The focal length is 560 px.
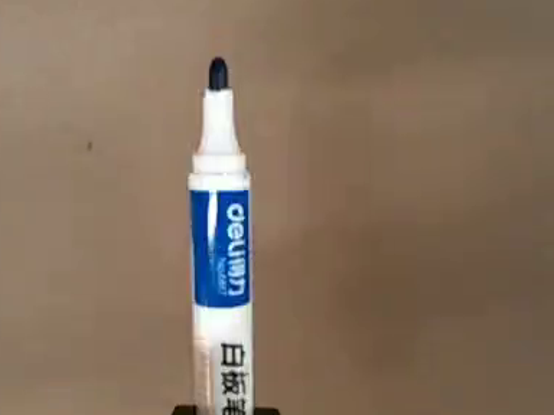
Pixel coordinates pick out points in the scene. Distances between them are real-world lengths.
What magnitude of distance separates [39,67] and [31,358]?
12.5 cm

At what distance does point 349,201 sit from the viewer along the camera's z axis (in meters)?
0.219

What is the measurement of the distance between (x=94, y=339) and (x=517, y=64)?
0.654 ft

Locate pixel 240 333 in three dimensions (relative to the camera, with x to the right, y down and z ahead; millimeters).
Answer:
(-9, 30, 129)

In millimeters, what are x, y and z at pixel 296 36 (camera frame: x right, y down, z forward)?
(7, -60, 203)

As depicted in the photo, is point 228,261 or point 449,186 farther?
point 449,186

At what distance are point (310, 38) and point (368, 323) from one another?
11.6cm

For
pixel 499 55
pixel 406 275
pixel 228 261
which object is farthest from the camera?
pixel 406 275

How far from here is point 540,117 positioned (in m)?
0.210

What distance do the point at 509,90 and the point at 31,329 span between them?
0.706ft

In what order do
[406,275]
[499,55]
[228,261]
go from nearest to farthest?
[228,261], [499,55], [406,275]

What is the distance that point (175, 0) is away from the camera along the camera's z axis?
0.201m

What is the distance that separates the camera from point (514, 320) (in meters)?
0.232

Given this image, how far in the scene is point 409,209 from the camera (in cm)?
22.0

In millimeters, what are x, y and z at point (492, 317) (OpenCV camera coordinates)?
(90, 46, 232)

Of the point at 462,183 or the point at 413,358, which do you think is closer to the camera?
the point at 462,183

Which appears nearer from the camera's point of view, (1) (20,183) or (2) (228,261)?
(2) (228,261)

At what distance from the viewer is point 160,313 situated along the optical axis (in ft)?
0.764

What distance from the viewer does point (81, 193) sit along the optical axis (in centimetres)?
21.9

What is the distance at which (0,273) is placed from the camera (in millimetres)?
229

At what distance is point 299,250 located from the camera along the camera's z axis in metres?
0.225

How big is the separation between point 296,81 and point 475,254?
9.8cm

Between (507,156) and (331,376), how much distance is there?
0.115 metres
